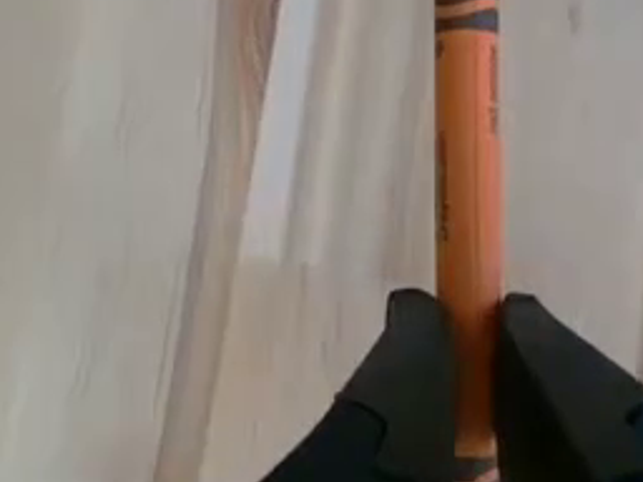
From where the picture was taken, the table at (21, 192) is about 18.6 centimetres away.
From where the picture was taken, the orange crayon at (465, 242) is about 9.8 centimetres away.
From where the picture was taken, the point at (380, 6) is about 17.2 centimetres away.
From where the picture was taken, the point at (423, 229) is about 17.0 centimetres away.
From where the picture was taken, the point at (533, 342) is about 8.7 centimetres away.
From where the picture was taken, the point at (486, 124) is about 9.9 centimetres away.
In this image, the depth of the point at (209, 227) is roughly 17.8 centimetres.
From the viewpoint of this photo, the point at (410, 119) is 17.1 centimetres away.
